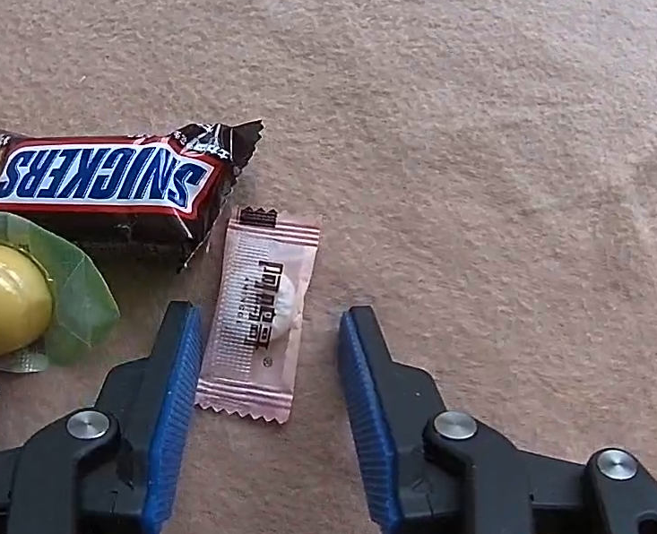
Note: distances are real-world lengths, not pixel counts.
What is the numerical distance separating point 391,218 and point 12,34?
0.13 metres

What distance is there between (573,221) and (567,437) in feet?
0.19

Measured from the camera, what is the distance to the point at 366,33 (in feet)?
0.49

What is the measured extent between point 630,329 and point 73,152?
149 mm

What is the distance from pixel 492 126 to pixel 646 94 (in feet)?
0.20

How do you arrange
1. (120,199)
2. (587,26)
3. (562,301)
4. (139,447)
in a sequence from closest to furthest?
(139,447)
(120,199)
(562,301)
(587,26)

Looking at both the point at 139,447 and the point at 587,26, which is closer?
the point at 139,447

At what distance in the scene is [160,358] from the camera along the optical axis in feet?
0.32

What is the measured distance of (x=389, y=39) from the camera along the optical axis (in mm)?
151

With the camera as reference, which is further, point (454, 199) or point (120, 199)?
point (454, 199)

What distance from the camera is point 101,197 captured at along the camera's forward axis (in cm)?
11.4

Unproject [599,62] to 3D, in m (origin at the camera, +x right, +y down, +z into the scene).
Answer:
(0.089, -0.062, 0.154)

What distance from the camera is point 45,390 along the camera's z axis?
12.0 cm

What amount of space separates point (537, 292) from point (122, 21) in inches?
5.58

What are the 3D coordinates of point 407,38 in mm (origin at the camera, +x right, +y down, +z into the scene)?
(24, -66, 151)

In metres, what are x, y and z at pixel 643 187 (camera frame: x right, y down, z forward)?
(0.094, -0.020, 0.145)

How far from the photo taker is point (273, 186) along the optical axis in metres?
0.14

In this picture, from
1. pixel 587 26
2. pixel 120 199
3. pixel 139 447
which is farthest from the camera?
pixel 587 26

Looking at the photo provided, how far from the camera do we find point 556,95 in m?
0.15

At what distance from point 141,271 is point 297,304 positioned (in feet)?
0.13

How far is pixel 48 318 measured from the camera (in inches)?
4.48

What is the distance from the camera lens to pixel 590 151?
14.6 cm
